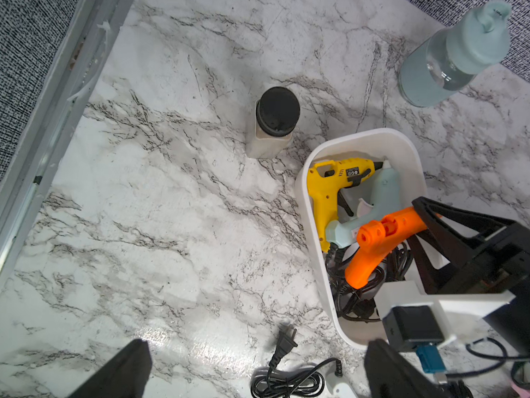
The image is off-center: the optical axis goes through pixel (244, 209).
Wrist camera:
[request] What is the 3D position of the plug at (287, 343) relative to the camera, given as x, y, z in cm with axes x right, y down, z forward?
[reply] 4.5, 16.2, 32.2
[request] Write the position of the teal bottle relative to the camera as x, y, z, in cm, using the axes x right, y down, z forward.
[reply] 24.7, -18.4, 27.5
